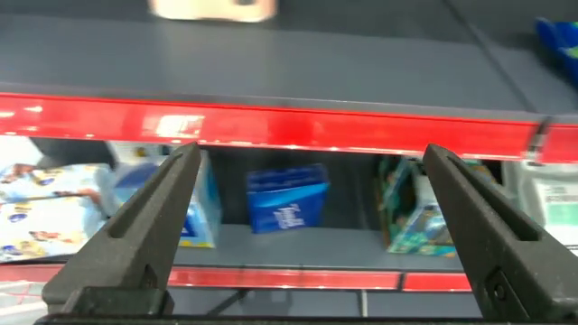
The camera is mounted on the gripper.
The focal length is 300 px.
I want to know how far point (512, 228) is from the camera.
roughly 0.086 metres

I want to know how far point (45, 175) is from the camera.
roughly 0.602 metres

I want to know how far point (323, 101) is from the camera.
roughly 0.278 metres

